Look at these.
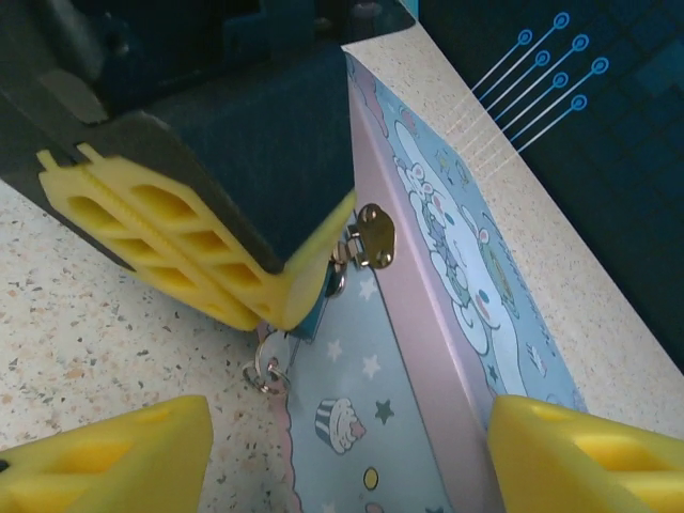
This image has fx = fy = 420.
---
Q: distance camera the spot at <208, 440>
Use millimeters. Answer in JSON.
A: {"answer_mm": 93}
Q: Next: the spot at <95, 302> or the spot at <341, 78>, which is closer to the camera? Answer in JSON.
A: {"answer": "spot at <341, 78>"}
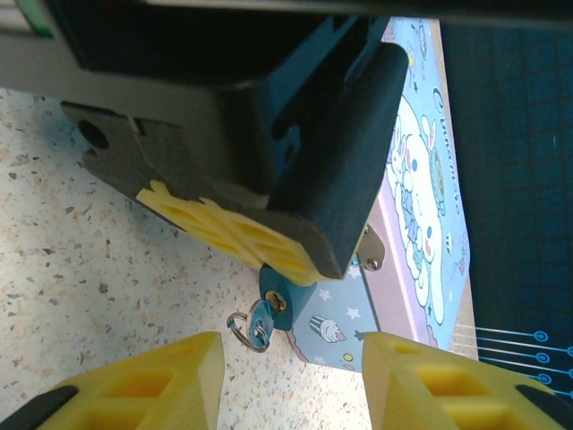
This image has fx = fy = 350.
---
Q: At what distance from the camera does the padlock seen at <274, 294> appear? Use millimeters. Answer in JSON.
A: {"answer_mm": 101}
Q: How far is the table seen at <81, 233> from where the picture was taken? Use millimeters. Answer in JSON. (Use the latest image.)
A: {"answer_mm": 124}
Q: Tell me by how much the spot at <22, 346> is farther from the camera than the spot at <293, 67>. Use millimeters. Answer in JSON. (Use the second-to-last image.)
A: {"answer_mm": 66}
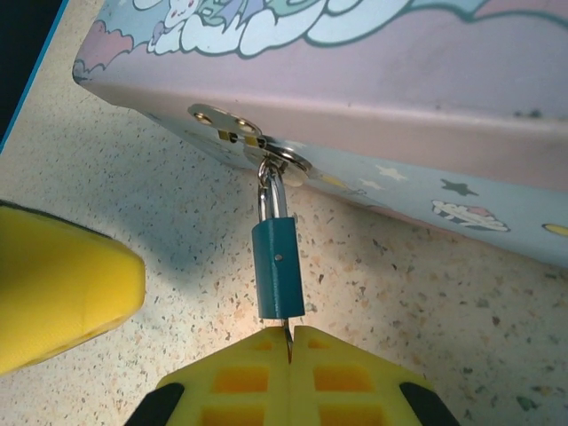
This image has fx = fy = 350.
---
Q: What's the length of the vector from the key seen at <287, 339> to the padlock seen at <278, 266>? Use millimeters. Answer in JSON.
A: {"answer_mm": 17}
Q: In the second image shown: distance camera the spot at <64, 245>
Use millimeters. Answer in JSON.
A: {"answer_mm": 120}
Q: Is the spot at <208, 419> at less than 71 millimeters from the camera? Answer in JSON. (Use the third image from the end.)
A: {"answer": false}
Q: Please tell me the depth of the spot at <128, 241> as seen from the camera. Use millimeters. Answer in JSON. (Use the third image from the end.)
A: {"answer_mm": 92}
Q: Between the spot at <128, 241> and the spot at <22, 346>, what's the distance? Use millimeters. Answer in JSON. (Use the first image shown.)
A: {"answer_mm": 94}
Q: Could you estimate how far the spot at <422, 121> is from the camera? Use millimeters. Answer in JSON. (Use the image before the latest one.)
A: {"answer_mm": 176}
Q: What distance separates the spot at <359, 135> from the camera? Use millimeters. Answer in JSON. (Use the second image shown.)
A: {"answer_mm": 66}
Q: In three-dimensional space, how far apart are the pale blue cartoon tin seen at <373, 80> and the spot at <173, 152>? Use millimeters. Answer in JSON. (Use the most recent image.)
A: {"answer_mm": 190}
